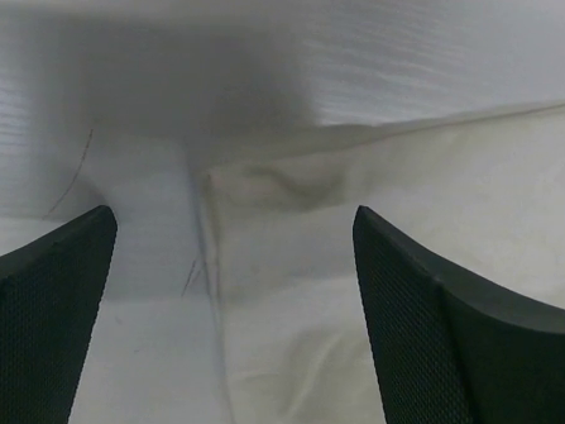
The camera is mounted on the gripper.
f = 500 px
<question>Am I, at my fingertips, closer than 30 mm to the cream shirt at pixel (415, 218)?</question>
<answer>Nope.</answer>
